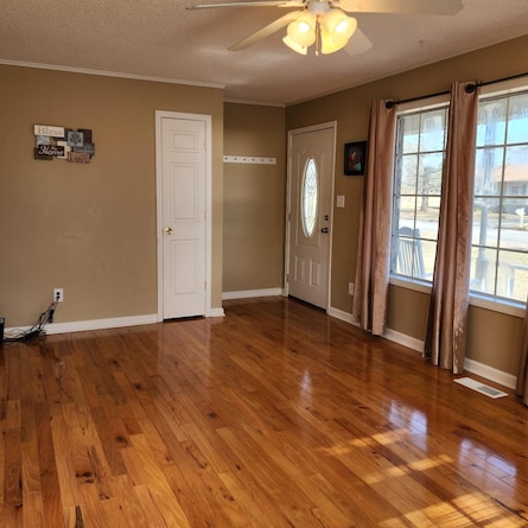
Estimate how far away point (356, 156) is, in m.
4.96
